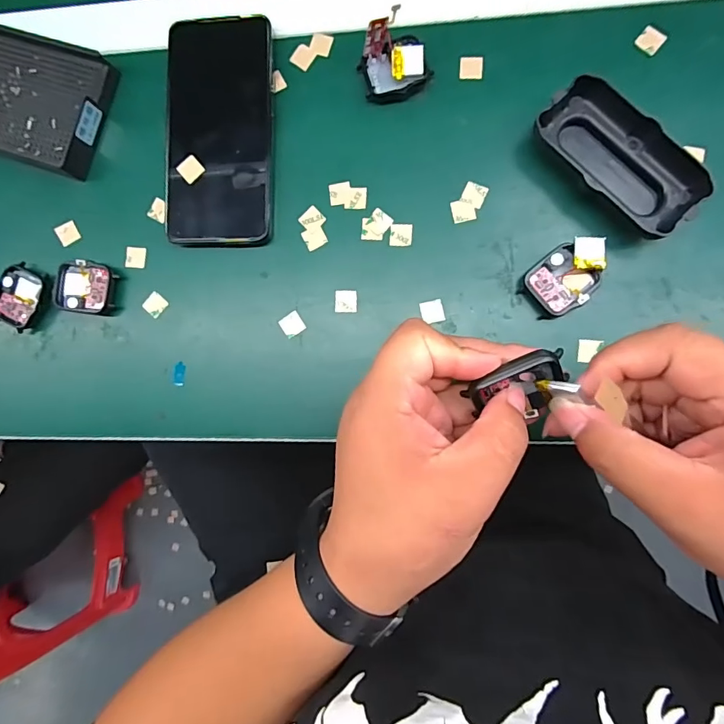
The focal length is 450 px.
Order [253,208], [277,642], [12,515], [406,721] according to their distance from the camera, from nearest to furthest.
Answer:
1. [406,721]
2. [277,642]
3. [253,208]
4. [12,515]

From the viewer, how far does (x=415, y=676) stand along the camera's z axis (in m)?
0.23

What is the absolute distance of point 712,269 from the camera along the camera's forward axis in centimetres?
30.0

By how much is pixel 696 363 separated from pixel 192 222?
310mm

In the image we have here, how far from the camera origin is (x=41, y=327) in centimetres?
34.6

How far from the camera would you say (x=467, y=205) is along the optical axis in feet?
1.02

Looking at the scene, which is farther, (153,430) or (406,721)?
(153,430)

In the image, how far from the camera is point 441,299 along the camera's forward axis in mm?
315

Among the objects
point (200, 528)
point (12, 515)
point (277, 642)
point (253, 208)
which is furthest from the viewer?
point (12, 515)

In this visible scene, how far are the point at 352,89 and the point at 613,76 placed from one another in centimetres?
18.0

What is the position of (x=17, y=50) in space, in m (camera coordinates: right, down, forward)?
(-0.264, -0.239, 0.334)

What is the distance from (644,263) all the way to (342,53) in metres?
0.26

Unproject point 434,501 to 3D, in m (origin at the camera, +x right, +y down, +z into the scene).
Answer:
(0.030, 0.057, 0.186)

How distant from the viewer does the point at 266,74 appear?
31.4 cm

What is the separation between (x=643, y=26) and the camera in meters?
0.30

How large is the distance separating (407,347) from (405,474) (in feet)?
0.18

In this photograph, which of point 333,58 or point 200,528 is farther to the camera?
point 200,528

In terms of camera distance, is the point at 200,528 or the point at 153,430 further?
the point at 200,528

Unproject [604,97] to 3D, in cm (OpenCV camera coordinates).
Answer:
(15.9, -17.4, 29.2)

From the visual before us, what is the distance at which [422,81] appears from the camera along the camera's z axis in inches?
12.22

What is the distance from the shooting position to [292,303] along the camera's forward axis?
325 mm

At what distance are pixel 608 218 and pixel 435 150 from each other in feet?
0.41

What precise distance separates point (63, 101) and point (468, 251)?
32.2 centimetres
